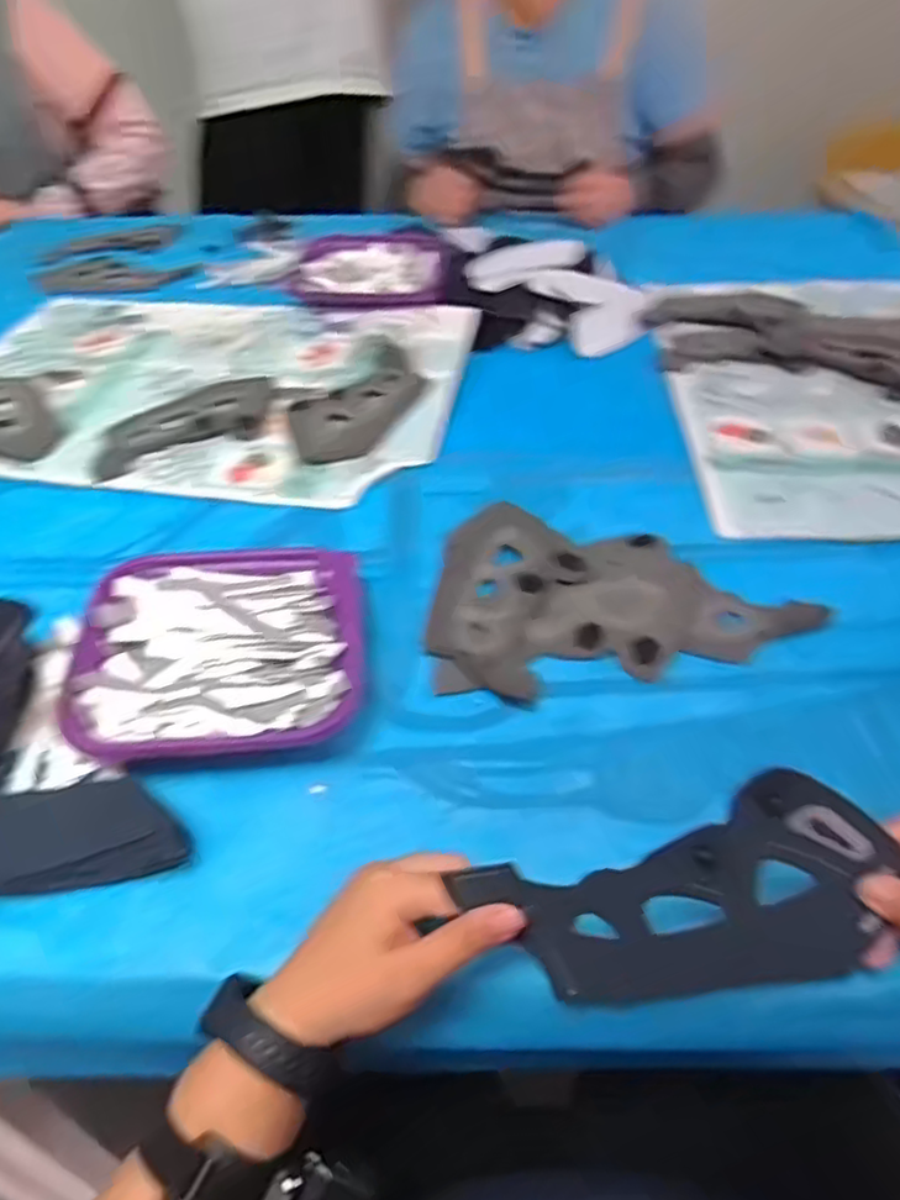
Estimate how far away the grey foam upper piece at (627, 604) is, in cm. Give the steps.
Edge pixels: (449, 535), (829, 622)
Physical size ≈ 29.1 cm
Size in the image = √((829 - 449)² + (622 - 535)²) = 390 px
Focal length ≈ 810 px
Distance from the camera = focal length × physical size / size in the image = 810 × 29.1 / 390 = 60.4 cm
